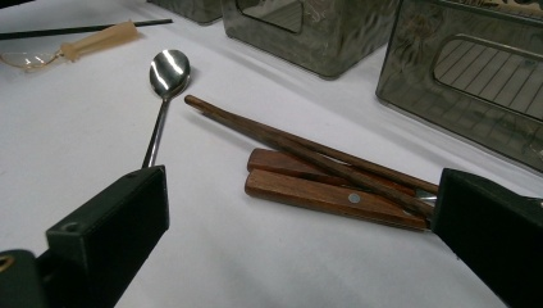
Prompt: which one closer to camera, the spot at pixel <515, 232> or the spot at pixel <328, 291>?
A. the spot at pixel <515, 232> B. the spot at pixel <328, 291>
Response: A

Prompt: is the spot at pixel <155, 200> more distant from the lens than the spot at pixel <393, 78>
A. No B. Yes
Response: A

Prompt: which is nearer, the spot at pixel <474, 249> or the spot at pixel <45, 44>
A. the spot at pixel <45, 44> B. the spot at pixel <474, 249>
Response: B

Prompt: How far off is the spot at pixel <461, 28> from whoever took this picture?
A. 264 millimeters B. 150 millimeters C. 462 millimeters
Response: B

